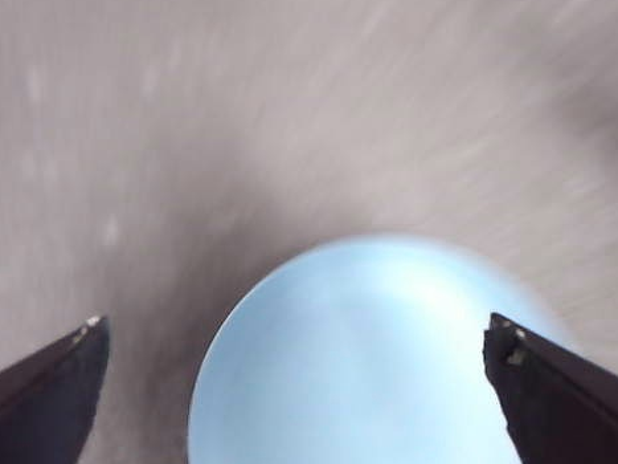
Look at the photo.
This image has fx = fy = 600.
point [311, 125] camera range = 44.8 cm.
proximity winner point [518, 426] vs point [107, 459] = Point [518, 426].
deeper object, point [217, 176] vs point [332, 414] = Point [217, 176].
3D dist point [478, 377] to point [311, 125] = 21.4 cm.
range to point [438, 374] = 34.3 cm.
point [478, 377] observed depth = 34.2 cm.
